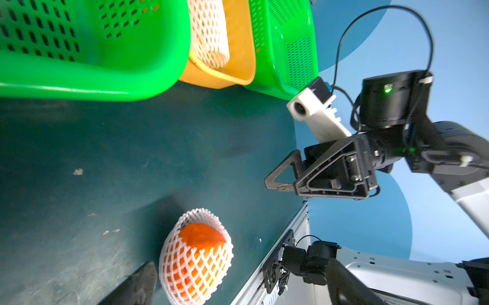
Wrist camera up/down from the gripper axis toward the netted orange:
Down.
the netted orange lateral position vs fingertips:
46 millimeters left.
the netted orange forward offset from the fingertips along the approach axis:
49 millimeters.
